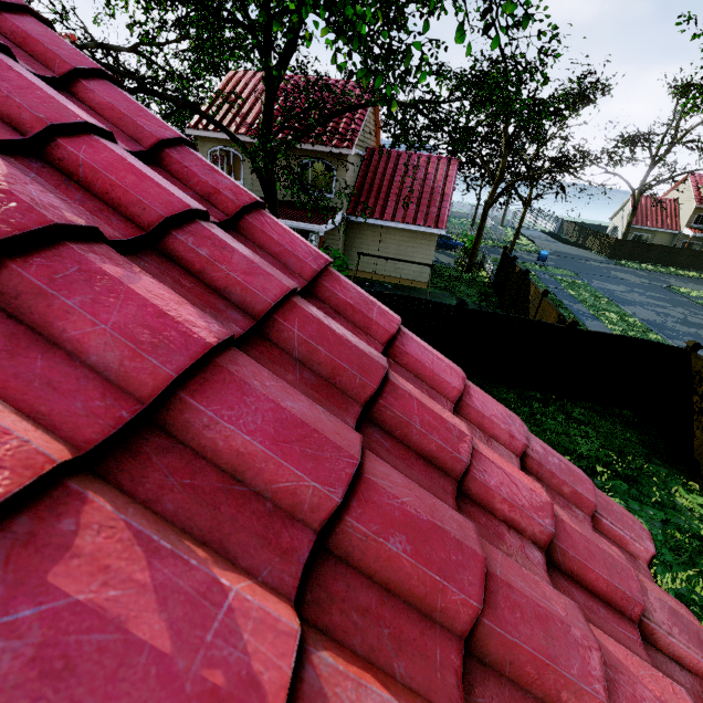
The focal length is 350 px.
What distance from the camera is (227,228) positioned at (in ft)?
5.66

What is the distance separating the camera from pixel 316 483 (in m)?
0.89

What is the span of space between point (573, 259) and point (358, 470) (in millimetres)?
43495

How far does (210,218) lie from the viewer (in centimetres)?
162

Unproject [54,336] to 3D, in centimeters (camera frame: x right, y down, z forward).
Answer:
(-67, -3, 80)

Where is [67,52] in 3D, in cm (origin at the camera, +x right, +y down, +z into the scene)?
(-136, -143, 169)

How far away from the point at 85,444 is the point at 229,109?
73.5 ft

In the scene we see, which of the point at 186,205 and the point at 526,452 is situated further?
the point at 526,452

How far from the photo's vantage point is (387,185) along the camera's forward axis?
1909 cm

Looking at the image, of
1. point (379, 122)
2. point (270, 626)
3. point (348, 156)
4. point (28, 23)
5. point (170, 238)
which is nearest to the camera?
point (270, 626)

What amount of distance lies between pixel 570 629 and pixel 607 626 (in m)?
0.54

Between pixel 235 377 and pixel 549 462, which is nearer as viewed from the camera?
pixel 235 377

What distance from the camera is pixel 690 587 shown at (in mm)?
5952

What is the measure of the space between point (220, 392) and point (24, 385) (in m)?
0.38

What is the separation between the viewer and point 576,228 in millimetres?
50970

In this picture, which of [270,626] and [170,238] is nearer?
[270,626]

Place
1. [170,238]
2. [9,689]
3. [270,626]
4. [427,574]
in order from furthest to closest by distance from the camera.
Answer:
[170,238]
[427,574]
[270,626]
[9,689]

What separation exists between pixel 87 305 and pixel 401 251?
64.3 ft

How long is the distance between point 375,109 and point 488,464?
2358 centimetres

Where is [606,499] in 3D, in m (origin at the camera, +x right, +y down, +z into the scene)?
(1.56, 0.90, 2.16)

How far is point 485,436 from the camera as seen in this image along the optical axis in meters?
1.91

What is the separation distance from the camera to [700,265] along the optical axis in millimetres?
38443

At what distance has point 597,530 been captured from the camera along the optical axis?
201 centimetres
